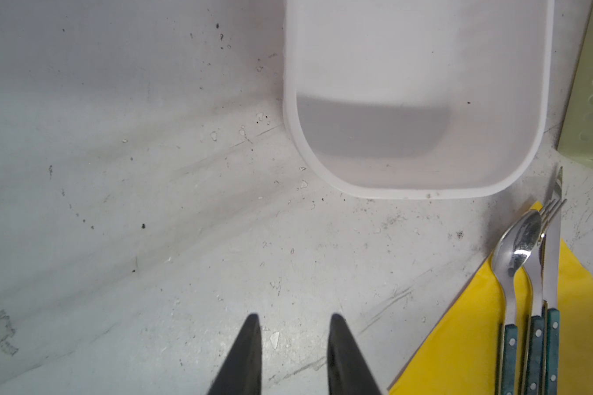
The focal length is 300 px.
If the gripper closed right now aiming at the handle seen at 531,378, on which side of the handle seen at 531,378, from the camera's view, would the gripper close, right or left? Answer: Left
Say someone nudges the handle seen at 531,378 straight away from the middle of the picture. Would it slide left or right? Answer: Right
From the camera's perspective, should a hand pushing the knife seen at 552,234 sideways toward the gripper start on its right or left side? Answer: Right
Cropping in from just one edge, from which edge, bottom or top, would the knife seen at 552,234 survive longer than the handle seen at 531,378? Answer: Bottom
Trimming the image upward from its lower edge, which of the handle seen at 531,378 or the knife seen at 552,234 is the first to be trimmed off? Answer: The handle
